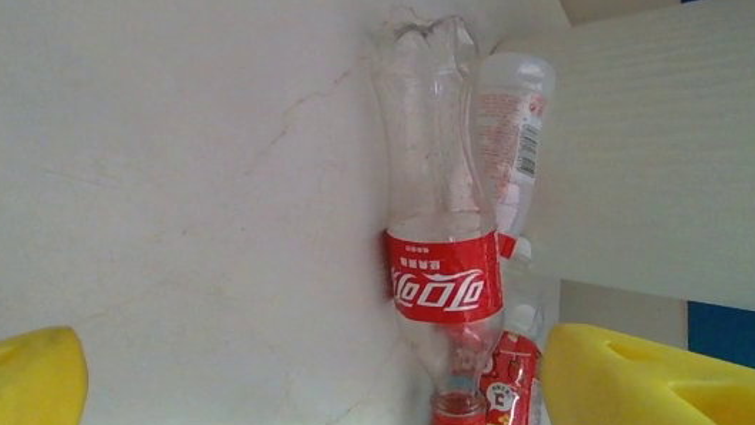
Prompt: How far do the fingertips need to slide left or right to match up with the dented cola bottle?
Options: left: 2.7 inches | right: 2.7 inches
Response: right: 2.7 inches

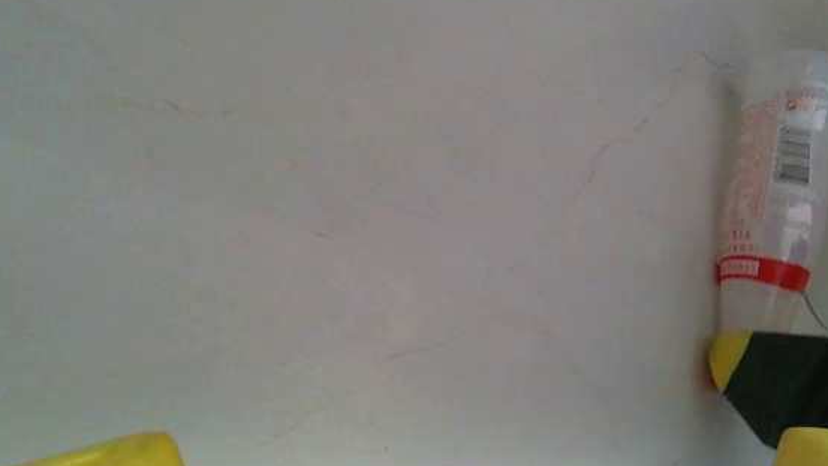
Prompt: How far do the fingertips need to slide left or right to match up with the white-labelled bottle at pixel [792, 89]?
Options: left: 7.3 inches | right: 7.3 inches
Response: right: 7.3 inches

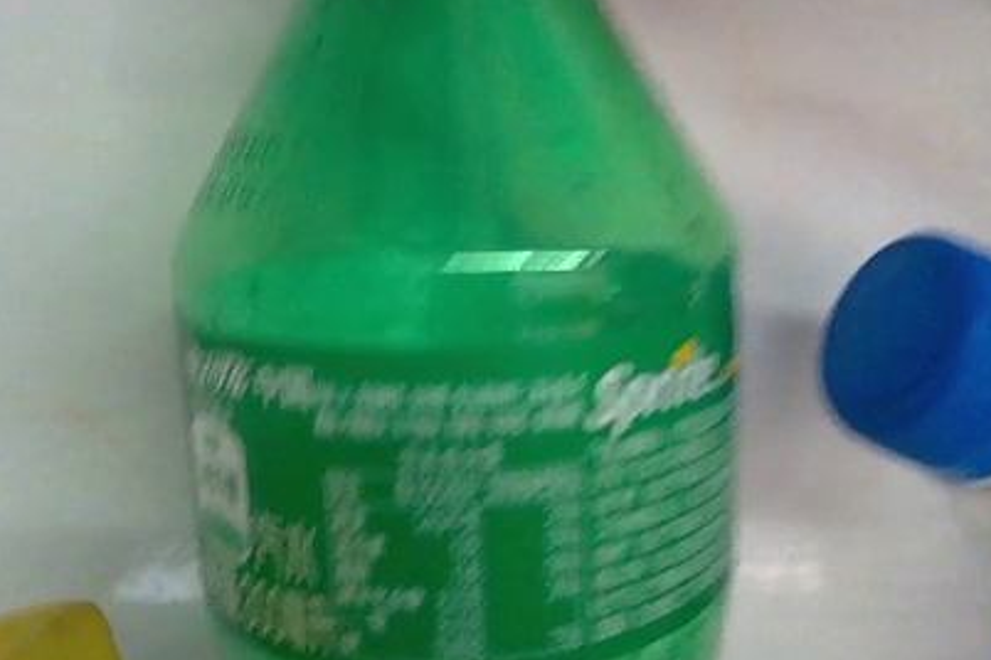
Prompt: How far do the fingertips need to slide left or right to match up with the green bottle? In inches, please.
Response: Left: 0.4 inches

